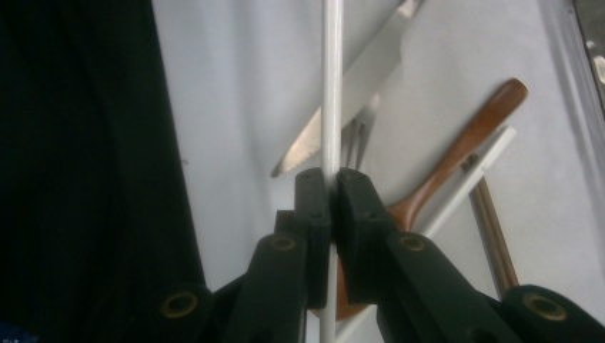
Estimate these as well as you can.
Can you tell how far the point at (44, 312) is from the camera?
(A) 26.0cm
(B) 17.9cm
B
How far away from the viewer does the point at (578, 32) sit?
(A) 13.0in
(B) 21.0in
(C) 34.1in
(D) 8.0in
D
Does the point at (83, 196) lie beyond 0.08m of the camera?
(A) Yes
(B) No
A
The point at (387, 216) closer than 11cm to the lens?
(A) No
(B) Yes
B
